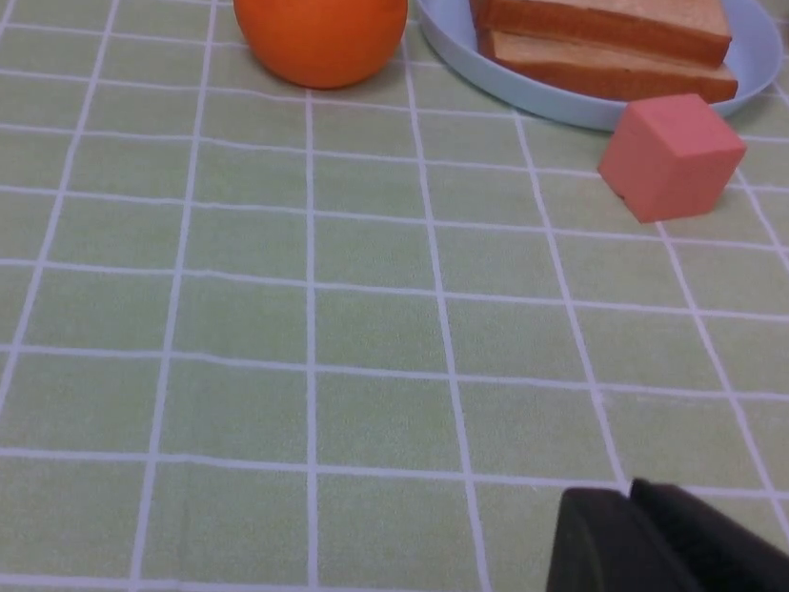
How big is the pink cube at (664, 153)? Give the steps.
Real span ≈ 5.4 cm
Endpoints: (624, 111), (715, 205)
Span in pixels = √((715 − 624)² + (205 − 111)²) = 131 px
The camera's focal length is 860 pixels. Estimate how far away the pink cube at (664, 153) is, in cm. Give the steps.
Depth = focal length × real span / span in pixels = 860 × 5.4 / 131 = 35.5 cm
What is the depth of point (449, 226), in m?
0.33
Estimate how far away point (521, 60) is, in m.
0.39
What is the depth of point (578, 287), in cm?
31.7
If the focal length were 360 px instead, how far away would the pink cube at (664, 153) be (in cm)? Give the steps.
Depth = focal length × real span / span in pixels = 360 × 5.4 / 131 = 14.8 cm
